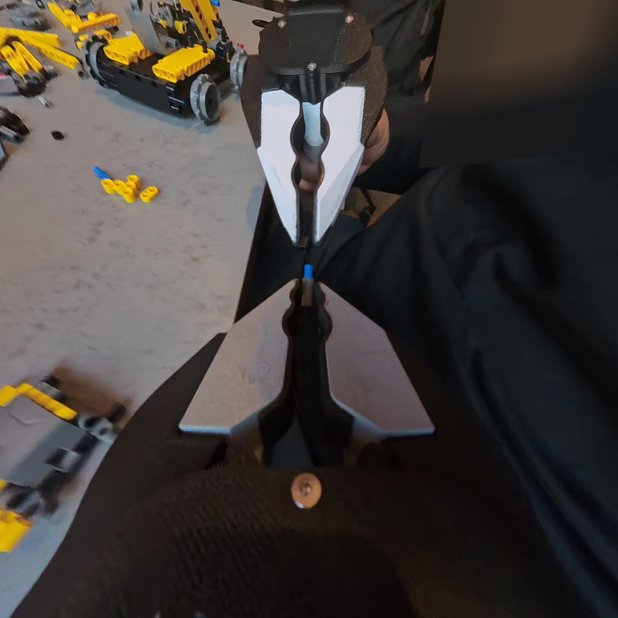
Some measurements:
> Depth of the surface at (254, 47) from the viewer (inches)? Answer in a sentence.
Seen from the camera, the surface at (254, 47) lies at a depth of 15.2 in.
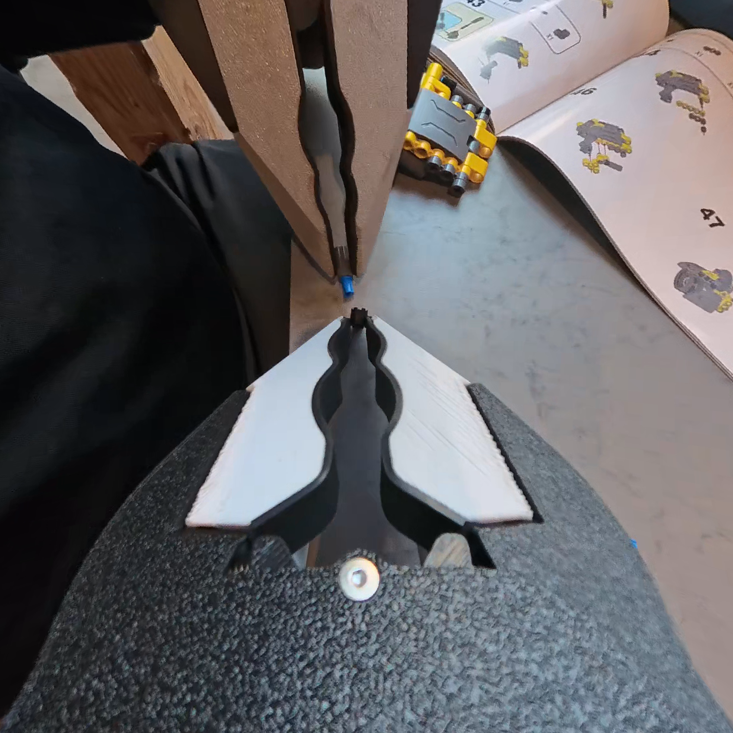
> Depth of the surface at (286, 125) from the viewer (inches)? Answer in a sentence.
Seen from the camera, the surface at (286, 125) lies at a depth of 4.5 in.
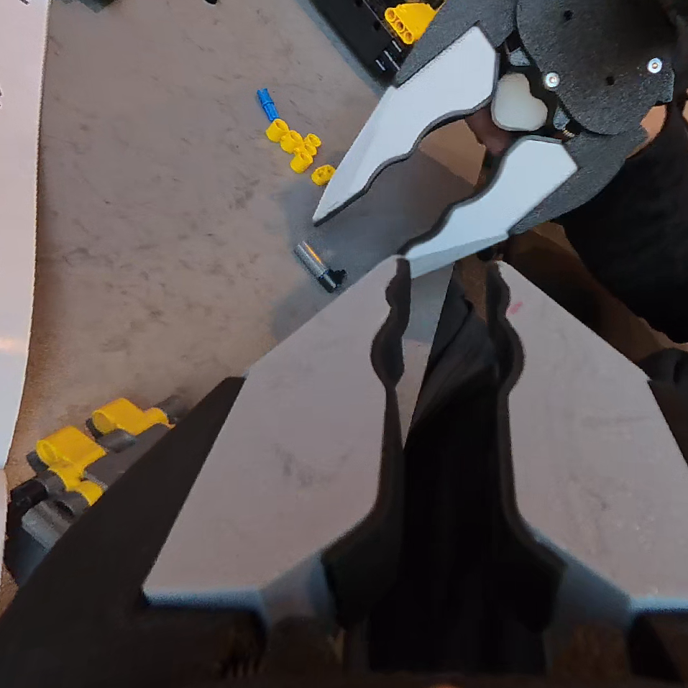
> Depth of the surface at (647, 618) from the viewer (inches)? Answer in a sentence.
Seen from the camera, the surface at (647, 618) lies at a depth of 2.3 in.
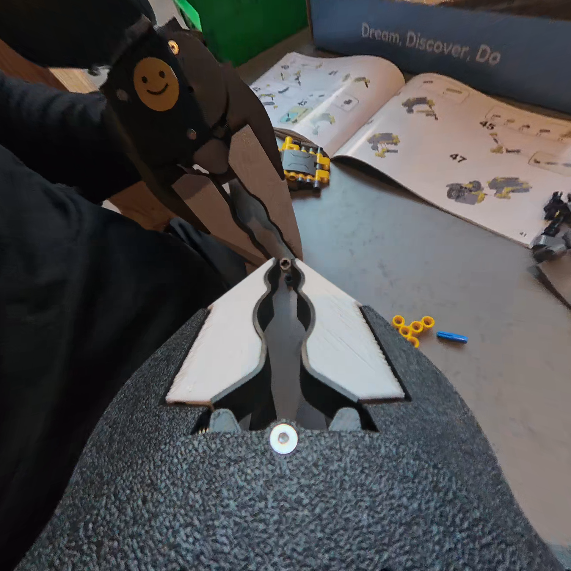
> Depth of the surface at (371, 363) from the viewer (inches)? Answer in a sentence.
Seen from the camera, the surface at (371, 363) lies at a depth of 2.9 in.
